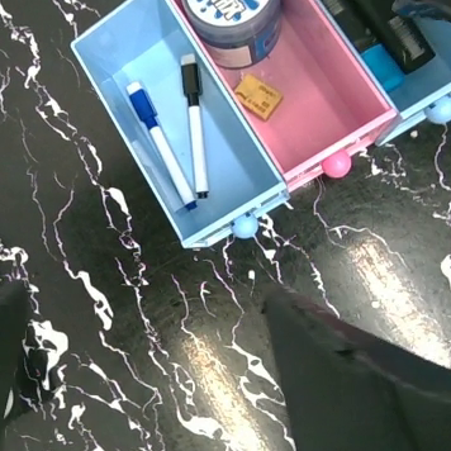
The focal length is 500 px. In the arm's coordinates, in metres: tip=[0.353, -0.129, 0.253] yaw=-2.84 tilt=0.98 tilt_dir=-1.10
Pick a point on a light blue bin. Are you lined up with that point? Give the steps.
Light blue bin: at (136, 44)
Spot straight below the gripper: (225, 283)
Error right in the picture ≈ -0.067 m
Error up in the picture ≈ 0.184 m
Picture right, in the arm's axes = (cos(yaw), sin(yaw)) = (cos(-2.84), sin(-2.84)) = (-0.955, -0.297)
Picture up, in the arm's axes = (-sin(yaw), cos(yaw)) = (0.297, -0.955)
Move = error right * picture right + error up * picture up = -0.067 * (-0.955, -0.297) + 0.184 * (0.297, -0.955) = (0.119, -0.156) m
Target = tip + move = (0.353, -0.129) + (0.119, -0.156) = (0.472, -0.285) m
Distance to move = sqrt(0.119^2 + (-0.156)^2) = 0.196 m
Lined up (within 0.02 m)? 0.196 >= 0.02, so no
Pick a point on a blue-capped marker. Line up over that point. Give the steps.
Blue-capped marker: at (139, 99)
Spot straight below the gripper: (225, 283)
Error right in the picture ≈ -0.066 m
Error up in the picture ≈ 0.143 m
Picture right, in the arm's axes = (cos(yaw), sin(yaw)) = (cos(-2.84), sin(-2.84)) = (-0.955, -0.297)
Picture up, in the arm's axes = (-sin(yaw), cos(yaw)) = (0.297, -0.955)
Move = error right * picture right + error up * picture up = -0.066 * (-0.955, -0.297) + 0.143 * (0.297, -0.955) = (0.106, -0.117) m
Target = tip + move = (0.353, -0.129) + (0.106, -0.117) = (0.459, -0.246) m
Distance to move = sqrt(0.106^2 + (-0.117)^2) = 0.158 m
Lined up already (within 0.02 m)? 0.158 >= 0.02, so no
